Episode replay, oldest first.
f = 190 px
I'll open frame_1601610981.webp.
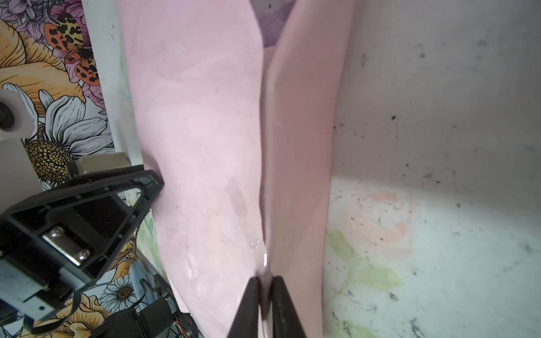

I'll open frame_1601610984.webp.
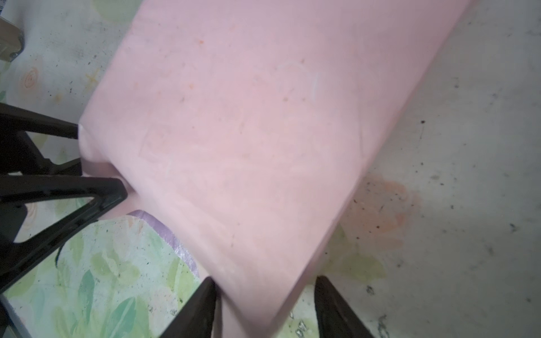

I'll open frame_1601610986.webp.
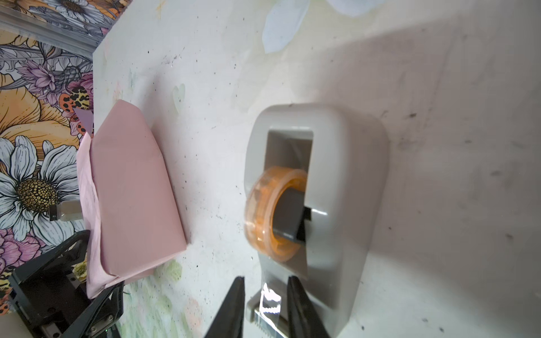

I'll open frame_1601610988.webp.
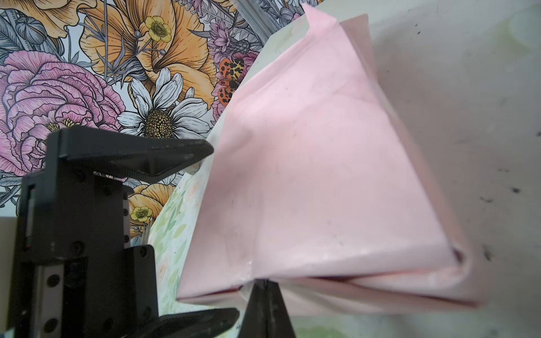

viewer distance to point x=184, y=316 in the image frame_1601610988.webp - 0.122 meters
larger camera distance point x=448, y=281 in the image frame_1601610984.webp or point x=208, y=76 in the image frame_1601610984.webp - point x=448, y=281 in the image frame_1601610984.webp
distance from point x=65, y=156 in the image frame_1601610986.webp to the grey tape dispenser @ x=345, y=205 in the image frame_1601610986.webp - 0.885 meters
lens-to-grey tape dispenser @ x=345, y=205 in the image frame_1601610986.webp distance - 0.067 meters
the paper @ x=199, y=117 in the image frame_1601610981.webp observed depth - 0.085 meters
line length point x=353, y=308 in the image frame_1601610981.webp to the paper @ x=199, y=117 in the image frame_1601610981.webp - 0.169 meters
